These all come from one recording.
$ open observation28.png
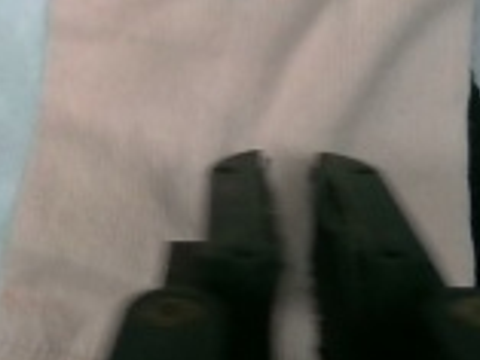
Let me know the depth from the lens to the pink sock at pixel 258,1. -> Its depth is about 109mm.
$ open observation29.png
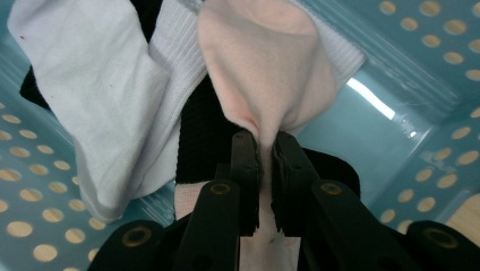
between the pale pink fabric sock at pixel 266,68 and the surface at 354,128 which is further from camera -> I'd go with the surface at 354,128.
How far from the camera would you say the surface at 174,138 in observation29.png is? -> I'd say 148mm.
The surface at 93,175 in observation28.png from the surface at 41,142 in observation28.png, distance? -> 10mm
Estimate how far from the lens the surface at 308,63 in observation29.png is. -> I'd say 113mm.
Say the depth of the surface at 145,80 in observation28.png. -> Around 106mm.
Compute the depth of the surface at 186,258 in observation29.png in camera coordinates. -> Approximately 48mm.
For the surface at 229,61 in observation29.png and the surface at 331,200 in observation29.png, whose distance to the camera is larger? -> My answer is the surface at 229,61 in observation29.png.
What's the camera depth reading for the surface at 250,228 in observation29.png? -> Depth: 80mm.
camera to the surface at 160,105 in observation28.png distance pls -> That's 108mm.
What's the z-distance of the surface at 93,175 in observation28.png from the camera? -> Maybe 106mm.
